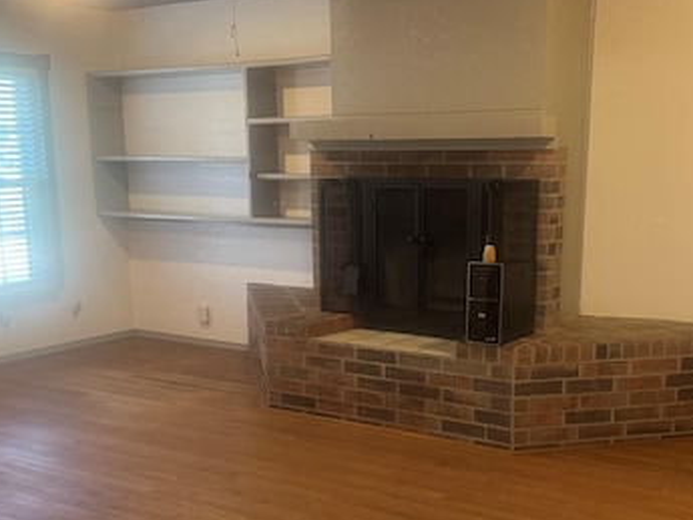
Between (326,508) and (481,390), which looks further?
(481,390)

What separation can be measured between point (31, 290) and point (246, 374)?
1.75 meters

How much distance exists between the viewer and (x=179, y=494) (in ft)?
11.5

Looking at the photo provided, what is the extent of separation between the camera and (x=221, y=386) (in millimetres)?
5239

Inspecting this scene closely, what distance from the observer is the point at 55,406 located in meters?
4.89

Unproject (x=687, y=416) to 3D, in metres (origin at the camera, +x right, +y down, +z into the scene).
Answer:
(1.70, 0.78, 4.09)

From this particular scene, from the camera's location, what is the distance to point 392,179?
480 cm

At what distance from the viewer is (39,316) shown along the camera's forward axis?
20.3 ft

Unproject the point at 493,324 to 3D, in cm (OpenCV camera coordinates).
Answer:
(71, 31, 409)

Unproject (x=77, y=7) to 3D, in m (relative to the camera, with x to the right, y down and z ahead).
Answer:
(-1.91, -1.78, 6.36)

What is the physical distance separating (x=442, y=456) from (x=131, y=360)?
2.87 metres

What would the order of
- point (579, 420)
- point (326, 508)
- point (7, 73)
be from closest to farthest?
point (326, 508), point (579, 420), point (7, 73)

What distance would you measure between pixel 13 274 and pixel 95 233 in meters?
0.77

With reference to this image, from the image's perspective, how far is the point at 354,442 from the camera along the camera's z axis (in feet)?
13.7

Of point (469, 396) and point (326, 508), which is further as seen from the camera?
point (469, 396)

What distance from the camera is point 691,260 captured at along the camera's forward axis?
4445 millimetres

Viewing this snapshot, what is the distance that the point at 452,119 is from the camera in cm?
443

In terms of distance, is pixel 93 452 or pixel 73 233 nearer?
pixel 93 452

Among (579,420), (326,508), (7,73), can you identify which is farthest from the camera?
(7,73)

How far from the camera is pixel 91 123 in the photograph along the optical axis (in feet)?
21.3

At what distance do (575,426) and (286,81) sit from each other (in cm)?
309

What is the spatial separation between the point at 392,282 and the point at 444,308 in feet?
1.20

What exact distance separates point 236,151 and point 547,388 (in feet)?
9.96
